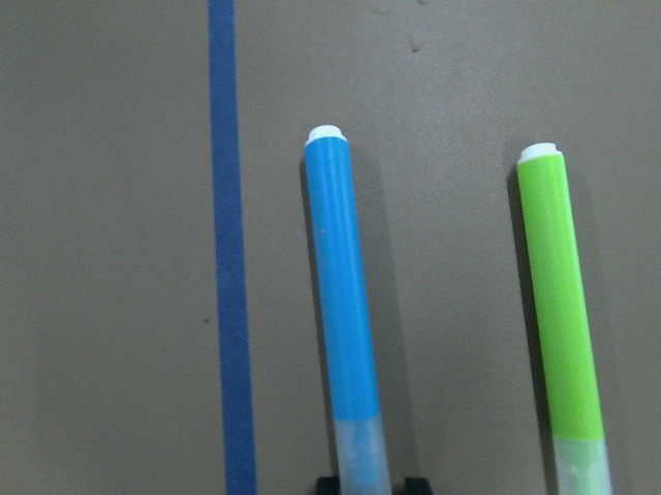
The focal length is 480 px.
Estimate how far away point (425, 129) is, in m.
0.178
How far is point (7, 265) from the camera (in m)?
0.168
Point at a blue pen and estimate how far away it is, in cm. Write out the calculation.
Pixel: (345, 315)
Edges: (322, 314), (366, 308)
Size in pixels = √((366 - 322)² + (314 - 308)²) = 44 px
Physical size ≈ 1.4 cm
Depth = focal length · physical size / size in pixels = 480 · 1.4 / 44 = 15.3 cm
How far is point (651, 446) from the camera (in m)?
0.158
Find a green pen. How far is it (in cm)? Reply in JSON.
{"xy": [579, 440], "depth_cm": 14.7}
